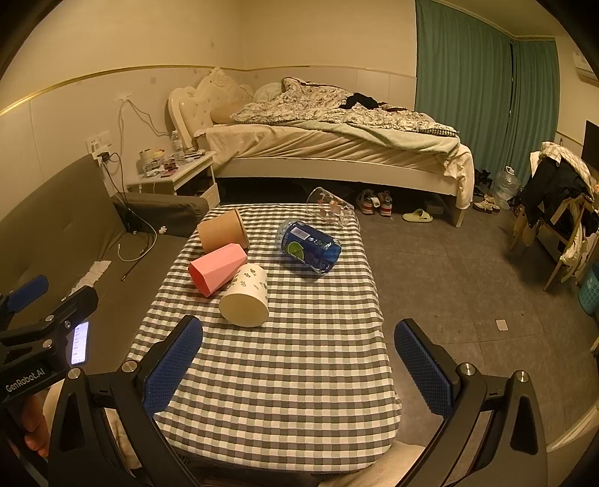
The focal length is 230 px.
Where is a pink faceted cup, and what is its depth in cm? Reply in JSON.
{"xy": [217, 269], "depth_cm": 36.0}
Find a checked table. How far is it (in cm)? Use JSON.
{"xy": [285, 375], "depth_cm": 27.3}
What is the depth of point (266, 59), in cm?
207.4
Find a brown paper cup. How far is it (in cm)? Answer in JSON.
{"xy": [223, 234], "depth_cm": 41.5}
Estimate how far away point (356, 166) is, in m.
1.352
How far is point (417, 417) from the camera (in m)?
0.567
